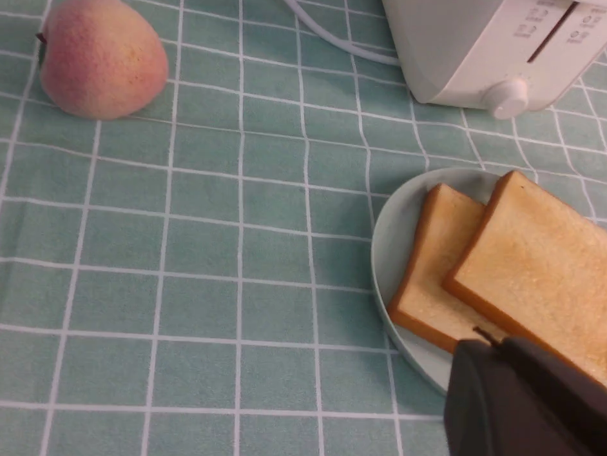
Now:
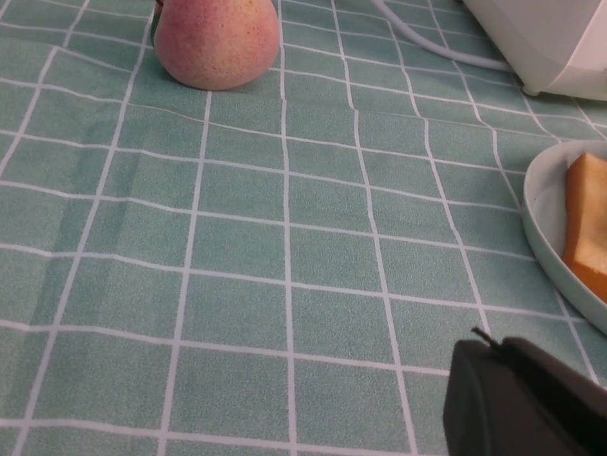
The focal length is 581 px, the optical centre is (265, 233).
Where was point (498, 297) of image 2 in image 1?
[333, 336]
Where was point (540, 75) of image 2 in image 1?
[423, 90]
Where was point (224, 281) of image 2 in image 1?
[97, 341]
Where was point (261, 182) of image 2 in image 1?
[142, 227]
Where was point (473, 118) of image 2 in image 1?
[356, 132]
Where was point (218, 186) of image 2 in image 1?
[100, 235]
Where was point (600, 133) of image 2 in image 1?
[472, 142]
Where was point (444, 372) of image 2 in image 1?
[274, 411]
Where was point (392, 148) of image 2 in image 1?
[272, 174]
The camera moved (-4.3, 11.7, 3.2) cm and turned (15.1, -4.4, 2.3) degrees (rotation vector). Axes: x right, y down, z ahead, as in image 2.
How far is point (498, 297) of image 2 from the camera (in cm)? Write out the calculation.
Same point in image 1: (333, 336)
Lens distortion: small
Without the rotation = (333, 336) rotated by (-15.1, 4.4, -2.3) degrees = (395, 504)
Disparity in y = 504 − 297 = 207 px
Pixels from centre = 504 − 233 = 271 px
Depth = (focal length × move down − pixels from centre × move ahead) / disparity = (581 × 11.7 − 271 × 3.2) / 207 = (6797.7 − 867.2) / 207 = 5930.5 / 207 = 28.6 cm
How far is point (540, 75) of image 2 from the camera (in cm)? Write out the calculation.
Same point in image 1: (423, 90)
Lens distortion: small
Without the rotation = (423, 90) rotated by (-15.1, 4.4, -2.3) degrees = (464, 237)
Disparity in y = 237 − 75 = 162 px
Pixels from centre = 237 − 233 = 4 px
Depth = (focal length × move down − pixels from centre × move ahead) / disparity = (581 × 11.7 − 4 × 3.2) / 162 = (6797.7 − 12.8) / 162 = 6784.9 / 162 = 41.9 cm
